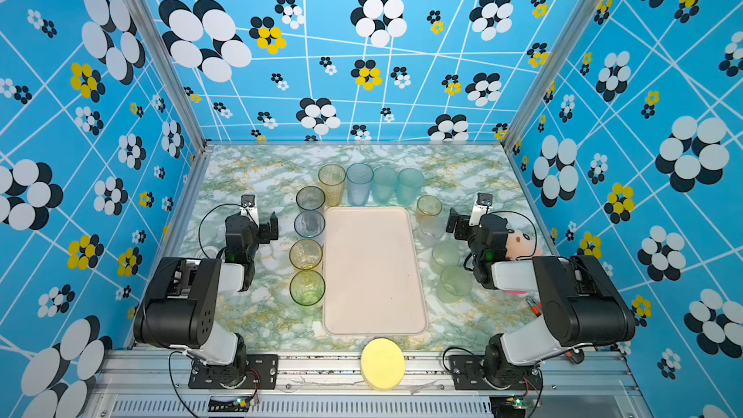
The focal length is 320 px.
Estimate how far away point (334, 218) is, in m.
1.024
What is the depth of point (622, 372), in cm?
76.9
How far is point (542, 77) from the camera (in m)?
1.017
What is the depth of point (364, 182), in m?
0.955
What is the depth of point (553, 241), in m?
1.012
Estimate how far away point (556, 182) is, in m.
0.994
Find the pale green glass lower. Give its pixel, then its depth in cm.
(454, 282), 88.8 cm
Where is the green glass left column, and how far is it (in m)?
(307, 288), 0.844 m
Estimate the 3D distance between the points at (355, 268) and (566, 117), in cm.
77.3
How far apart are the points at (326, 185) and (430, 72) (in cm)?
50.6
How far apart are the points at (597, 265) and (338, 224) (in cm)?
64.5
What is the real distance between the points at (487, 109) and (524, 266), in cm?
71.9
